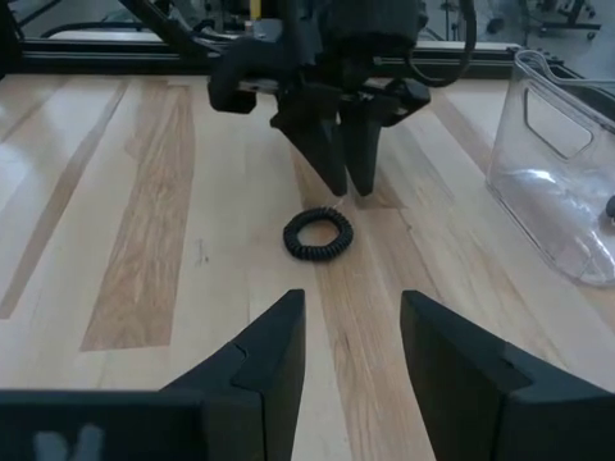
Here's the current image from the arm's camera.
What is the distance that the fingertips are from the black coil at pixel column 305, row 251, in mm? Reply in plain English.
About 171 mm from the black coil at pixel column 305, row 251.
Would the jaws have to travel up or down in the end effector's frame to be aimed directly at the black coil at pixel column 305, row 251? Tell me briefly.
Shift down.
